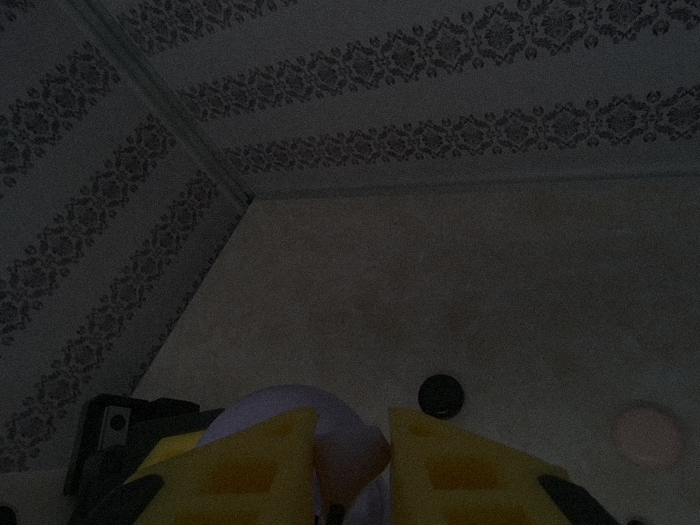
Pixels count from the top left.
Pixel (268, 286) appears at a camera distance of 0.706 m.
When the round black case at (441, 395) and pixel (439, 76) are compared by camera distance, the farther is pixel (439, 76).
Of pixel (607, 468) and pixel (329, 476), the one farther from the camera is pixel (607, 468).
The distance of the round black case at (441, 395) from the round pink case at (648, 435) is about 0.182 m.
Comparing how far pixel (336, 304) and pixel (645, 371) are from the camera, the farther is pixel (336, 304).
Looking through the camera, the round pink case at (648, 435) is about 0.356 m away.
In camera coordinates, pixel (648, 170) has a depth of 0.533 m.
